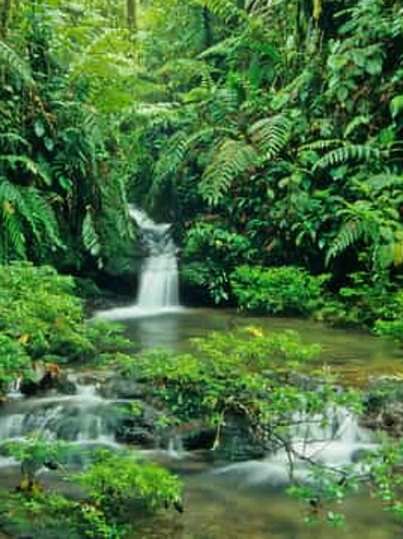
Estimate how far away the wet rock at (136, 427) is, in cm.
374.0
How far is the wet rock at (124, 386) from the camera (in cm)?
418.4
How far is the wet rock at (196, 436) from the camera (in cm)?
367.8
